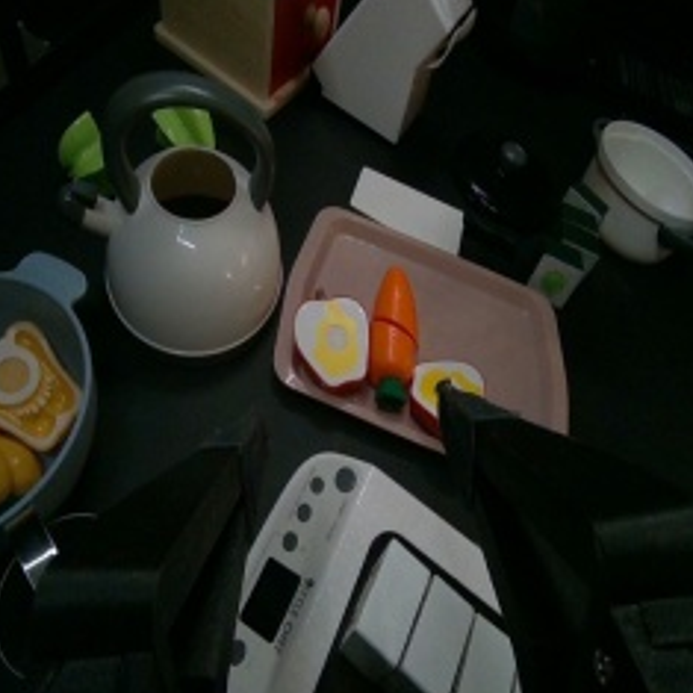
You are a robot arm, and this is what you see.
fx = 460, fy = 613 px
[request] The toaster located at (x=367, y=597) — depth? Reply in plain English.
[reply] Somewhere near 18.7 centimeters.
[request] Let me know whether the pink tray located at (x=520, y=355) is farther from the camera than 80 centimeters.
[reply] No
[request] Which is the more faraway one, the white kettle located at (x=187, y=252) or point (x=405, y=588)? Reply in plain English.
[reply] The white kettle located at (x=187, y=252) is the more distant one.
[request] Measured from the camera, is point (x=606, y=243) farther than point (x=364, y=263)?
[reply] Yes
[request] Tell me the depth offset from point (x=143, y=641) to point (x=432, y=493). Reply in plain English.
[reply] Depth difference is 21.4 centimeters.
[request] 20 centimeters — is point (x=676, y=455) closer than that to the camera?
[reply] No
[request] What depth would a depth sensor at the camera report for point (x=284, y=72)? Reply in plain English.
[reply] Its depth is about 40.8 centimeters.
